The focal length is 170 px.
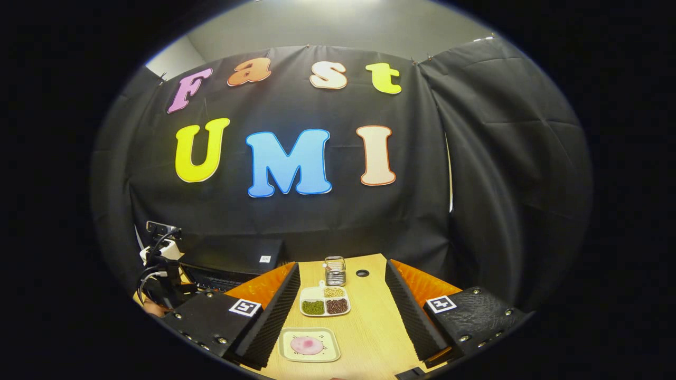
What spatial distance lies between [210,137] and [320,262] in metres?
0.795

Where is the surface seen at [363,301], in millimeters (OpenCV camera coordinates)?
(79, 398, 447)

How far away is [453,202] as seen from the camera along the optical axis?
0.714 meters

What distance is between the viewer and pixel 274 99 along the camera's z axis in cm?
55.9

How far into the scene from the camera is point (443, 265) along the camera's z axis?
76.1 centimetres

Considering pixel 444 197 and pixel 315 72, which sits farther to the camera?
pixel 444 197

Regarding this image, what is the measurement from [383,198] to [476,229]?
19.56 inches

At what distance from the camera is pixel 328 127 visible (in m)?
0.629

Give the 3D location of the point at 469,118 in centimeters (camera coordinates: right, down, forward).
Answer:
(60.4, -39.8, 52.6)

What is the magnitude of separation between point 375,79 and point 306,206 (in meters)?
0.762

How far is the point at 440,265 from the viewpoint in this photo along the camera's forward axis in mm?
760

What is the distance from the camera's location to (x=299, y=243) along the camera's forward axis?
2.251 feet

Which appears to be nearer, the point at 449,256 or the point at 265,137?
the point at 265,137

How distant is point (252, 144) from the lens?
0.575 meters

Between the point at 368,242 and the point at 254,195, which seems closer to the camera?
the point at 254,195

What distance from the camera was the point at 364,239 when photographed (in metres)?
0.745

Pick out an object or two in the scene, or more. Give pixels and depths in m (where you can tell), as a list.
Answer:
- food (307, 345)
- table (369, 316): 0.369 m
- small plate (327, 356)
- jar (335, 270): 0.542 m

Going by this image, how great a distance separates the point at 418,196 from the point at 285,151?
627 millimetres
